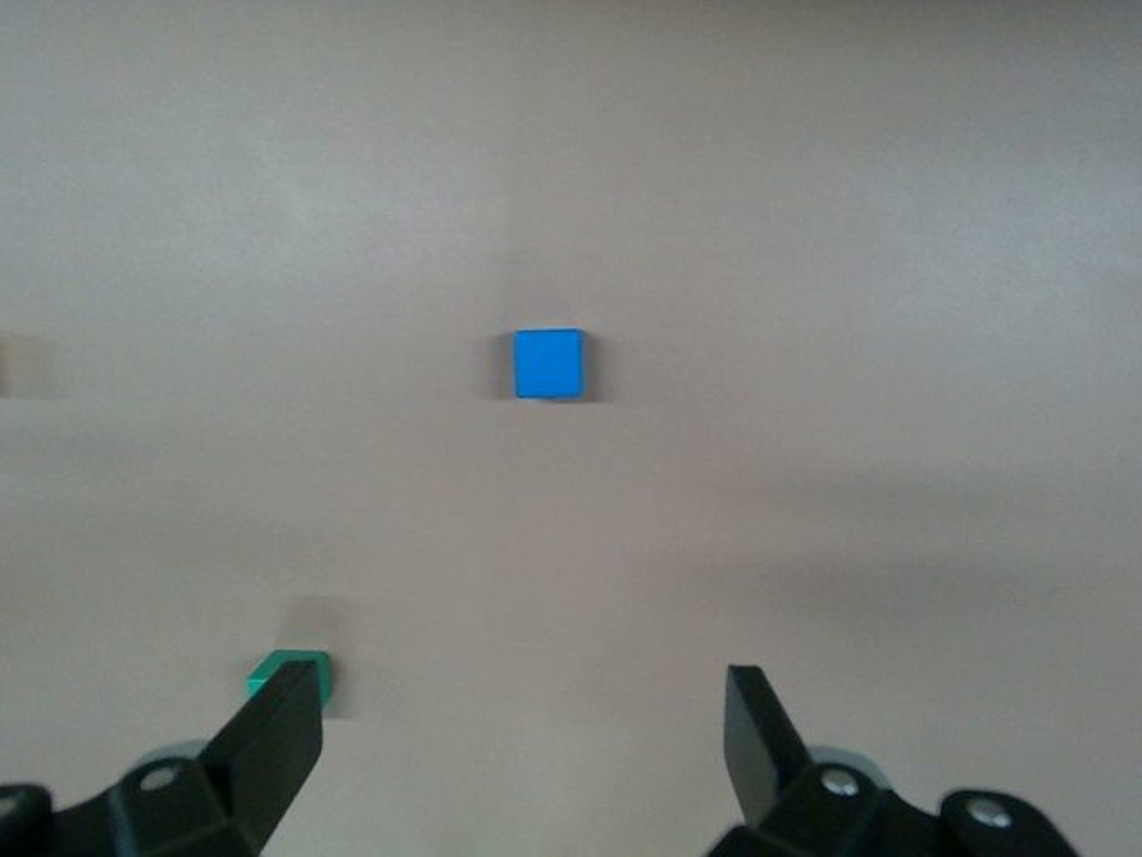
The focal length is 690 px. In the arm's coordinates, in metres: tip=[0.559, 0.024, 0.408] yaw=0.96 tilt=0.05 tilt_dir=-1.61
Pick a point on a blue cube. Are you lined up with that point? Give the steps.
Blue cube: at (548, 356)
Spot straight below the gripper: (580, 431)
Gap right in the image ≈ -0.022 m
Gap up in the image ≈ 0.064 m
Image right, in the arm's axes = (cos(yaw), sin(yaw)) = (cos(0.96), sin(0.96)) = (0.574, 0.819)
Image up, in the arm's axes = (-sin(yaw), cos(yaw)) = (-0.819, 0.574)
Move = gap right × image right + gap up × image up = -0.022 × (0.574, 0.819) + 0.064 × (-0.819, 0.574) = (-0.065, 0.019) m
Target = tip + move = (0.559, 0.024) + (-0.065, 0.019) = (0.494, 0.043) m
Distance to move = √((-0.065)² + 0.019²) = 0.068 m
Lined up (within 0.02 m)? 0.068 ≥ 0.02, so no
